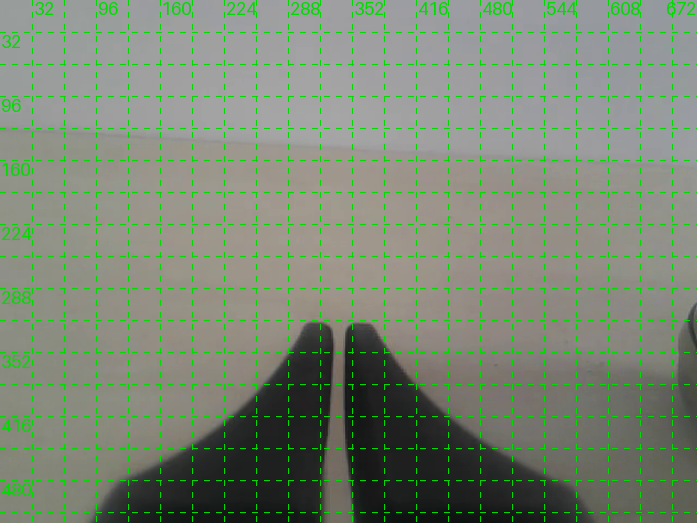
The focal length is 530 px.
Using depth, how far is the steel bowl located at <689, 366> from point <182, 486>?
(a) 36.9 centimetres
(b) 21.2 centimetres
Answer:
a
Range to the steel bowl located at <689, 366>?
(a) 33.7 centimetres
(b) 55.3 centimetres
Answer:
a
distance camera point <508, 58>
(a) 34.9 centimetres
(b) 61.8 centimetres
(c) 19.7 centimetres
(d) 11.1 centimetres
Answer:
b
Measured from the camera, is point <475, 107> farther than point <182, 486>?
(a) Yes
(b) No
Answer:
a
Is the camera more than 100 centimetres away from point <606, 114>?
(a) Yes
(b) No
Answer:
b
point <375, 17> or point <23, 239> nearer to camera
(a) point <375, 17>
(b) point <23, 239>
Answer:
b
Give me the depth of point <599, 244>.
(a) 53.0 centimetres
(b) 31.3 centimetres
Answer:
a
